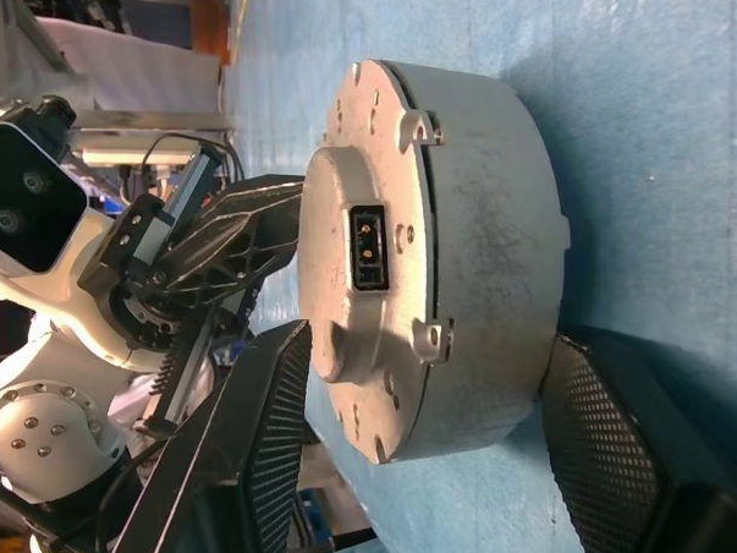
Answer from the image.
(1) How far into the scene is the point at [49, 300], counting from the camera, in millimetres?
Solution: About 178 millimetres.
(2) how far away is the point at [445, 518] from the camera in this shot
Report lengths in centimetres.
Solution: About 16.6 centimetres.
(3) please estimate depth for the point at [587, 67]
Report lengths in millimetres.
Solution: About 93 millimetres.
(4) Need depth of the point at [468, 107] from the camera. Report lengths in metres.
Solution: About 0.092 metres.
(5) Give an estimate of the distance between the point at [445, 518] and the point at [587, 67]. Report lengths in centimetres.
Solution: About 14.5 centimetres.
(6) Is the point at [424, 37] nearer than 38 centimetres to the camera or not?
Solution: Yes.
